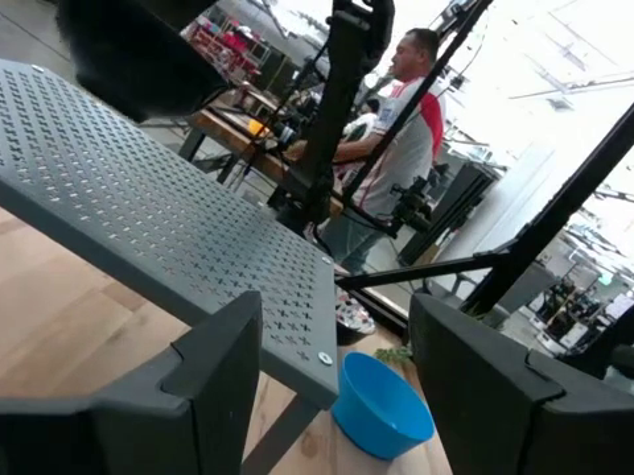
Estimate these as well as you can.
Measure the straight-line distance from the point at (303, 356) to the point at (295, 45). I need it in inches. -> Roughly 144.2 inches.
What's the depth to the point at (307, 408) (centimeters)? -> Close to 23.1 centimeters.
